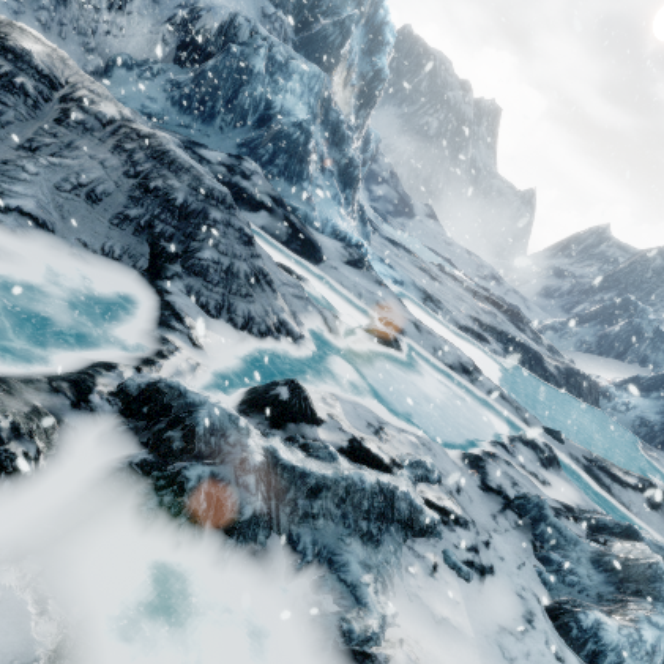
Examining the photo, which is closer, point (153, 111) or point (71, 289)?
point (71, 289)

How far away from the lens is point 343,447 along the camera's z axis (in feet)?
21.4

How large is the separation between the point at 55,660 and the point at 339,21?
39.1 metres

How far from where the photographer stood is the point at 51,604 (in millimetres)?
2995

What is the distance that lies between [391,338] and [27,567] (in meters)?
11.2

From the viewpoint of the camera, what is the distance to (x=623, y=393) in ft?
111

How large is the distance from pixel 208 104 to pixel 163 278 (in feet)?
51.7

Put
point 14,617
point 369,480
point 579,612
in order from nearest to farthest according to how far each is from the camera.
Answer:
point 14,617
point 369,480
point 579,612

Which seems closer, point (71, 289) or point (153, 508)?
point (153, 508)

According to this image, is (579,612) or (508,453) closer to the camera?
(579,612)

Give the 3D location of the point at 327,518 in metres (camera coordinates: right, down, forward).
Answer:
(-0.05, 1.97, 5.08)

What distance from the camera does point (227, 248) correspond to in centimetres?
917

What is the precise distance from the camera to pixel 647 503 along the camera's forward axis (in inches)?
576

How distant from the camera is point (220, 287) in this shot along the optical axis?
8.54 m

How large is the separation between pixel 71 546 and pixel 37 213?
5334 millimetres

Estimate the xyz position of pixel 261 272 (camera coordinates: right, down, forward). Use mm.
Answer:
(-1376, -1070, 9836)

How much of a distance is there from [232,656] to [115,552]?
1240 millimetres

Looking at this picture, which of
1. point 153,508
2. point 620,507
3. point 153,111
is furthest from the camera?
point 153,111

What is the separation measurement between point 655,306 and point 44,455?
312 ft

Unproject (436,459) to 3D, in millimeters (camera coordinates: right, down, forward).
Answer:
(1769, 2230, 8485)

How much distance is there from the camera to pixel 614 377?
3738 centimetres

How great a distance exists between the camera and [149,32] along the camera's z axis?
71.1ft

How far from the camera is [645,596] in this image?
6979mm
